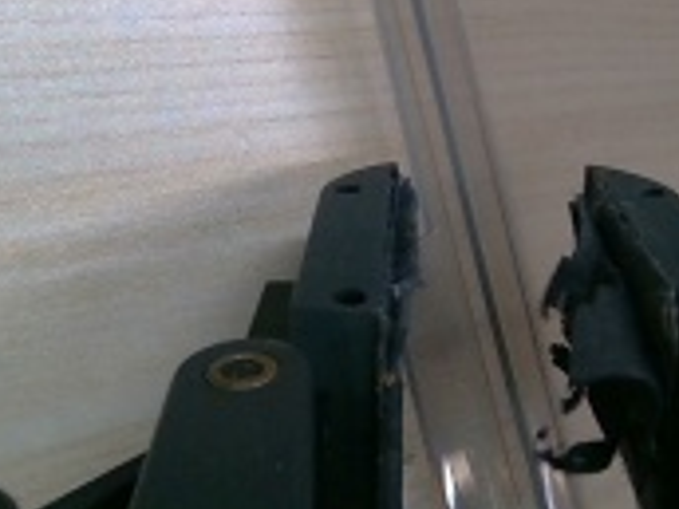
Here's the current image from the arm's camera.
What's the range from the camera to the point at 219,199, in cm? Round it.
11

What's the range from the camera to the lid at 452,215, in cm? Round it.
11

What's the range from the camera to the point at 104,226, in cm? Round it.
10

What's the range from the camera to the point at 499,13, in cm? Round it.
12

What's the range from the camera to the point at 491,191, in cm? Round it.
11

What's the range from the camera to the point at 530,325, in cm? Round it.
11

